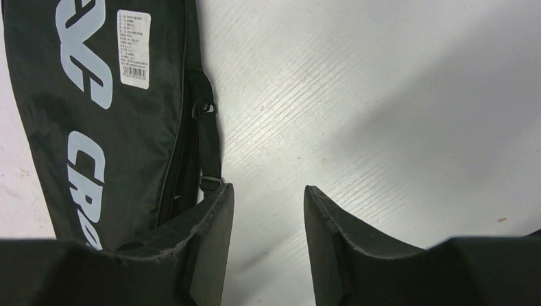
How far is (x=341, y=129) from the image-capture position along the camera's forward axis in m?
0.232

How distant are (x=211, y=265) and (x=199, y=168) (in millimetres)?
197

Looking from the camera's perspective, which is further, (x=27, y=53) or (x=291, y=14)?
(x=27, y=53)

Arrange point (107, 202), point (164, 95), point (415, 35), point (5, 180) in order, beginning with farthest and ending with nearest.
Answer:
1. point (5, 180)
2. point (107, 202)
3. point (164, 95)
4. point (415, 35)

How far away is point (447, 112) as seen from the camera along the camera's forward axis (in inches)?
8.06

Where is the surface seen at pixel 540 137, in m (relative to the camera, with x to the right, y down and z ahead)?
(0.176, -0.010, 0.190)

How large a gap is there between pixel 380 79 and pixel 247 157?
12.6 cm

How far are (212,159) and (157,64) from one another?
9.2 centimetres

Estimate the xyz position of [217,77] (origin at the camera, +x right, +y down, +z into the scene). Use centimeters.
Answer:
(-4.6, -6.6, 25.7)

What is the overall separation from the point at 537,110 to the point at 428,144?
0.066 m

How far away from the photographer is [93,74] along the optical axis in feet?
0.898

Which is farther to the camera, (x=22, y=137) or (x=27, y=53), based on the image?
(x=22, y=137)

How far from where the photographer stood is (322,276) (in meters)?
0.095

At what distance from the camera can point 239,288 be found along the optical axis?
11.84 inches

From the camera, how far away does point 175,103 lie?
247mm

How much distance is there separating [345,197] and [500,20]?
0.157 metres

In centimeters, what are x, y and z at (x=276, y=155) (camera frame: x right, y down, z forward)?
(0.5, 0.2, 25.5)

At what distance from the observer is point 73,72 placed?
0.934 feet

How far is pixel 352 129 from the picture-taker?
228 mm

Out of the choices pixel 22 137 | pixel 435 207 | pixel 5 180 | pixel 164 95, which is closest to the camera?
pixel 435 207

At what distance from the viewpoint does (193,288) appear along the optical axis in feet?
0.229

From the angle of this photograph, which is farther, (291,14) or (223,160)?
(223,160)
